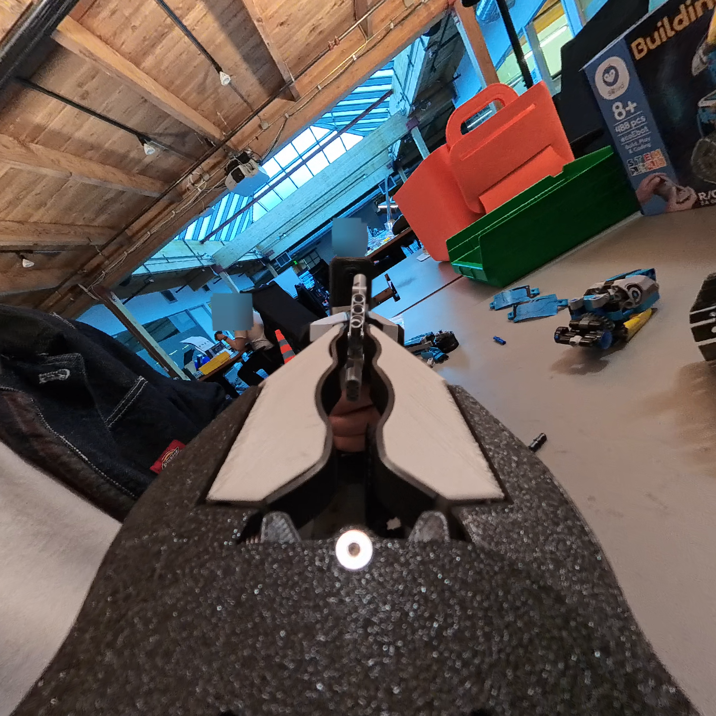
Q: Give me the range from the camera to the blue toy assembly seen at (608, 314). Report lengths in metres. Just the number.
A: 0.255
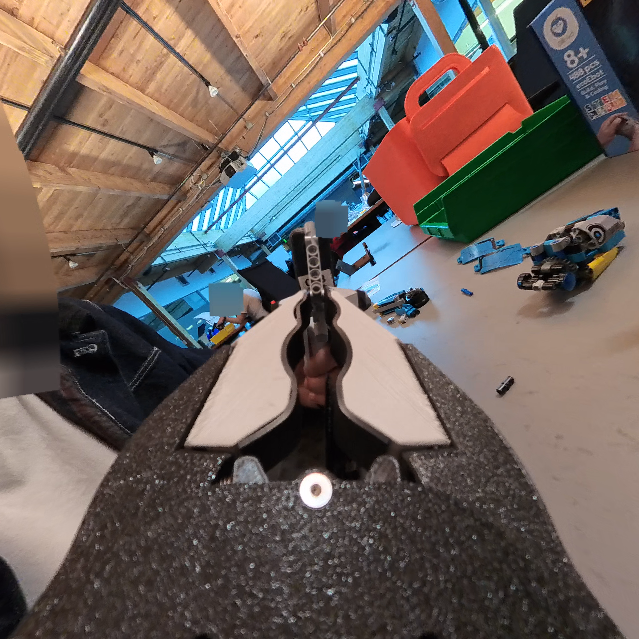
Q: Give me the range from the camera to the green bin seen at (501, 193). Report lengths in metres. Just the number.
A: 0.463
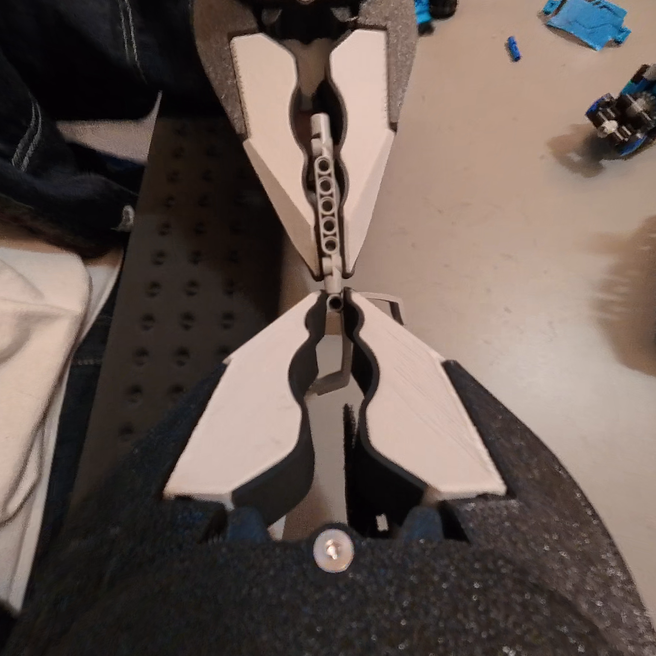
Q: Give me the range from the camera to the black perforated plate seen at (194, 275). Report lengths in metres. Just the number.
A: 0.214
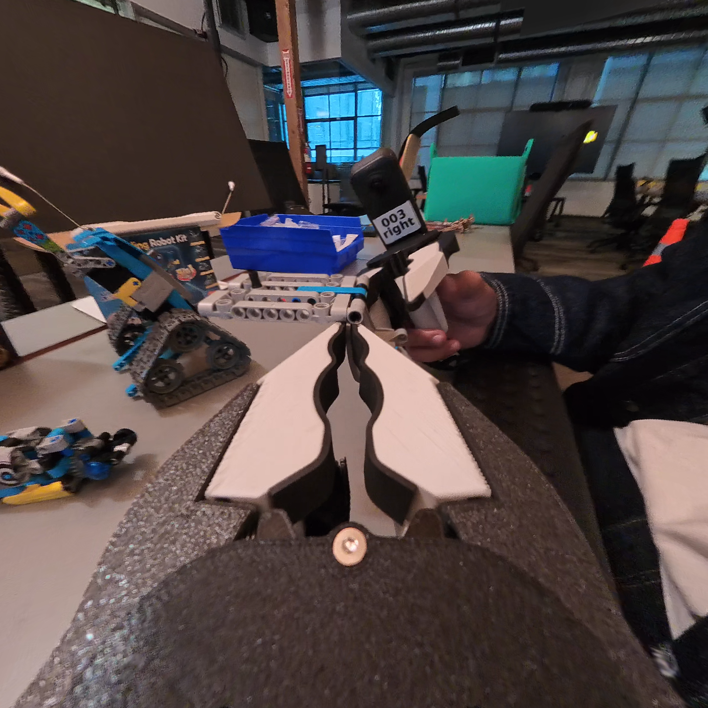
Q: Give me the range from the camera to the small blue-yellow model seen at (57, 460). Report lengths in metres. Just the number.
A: 0.201
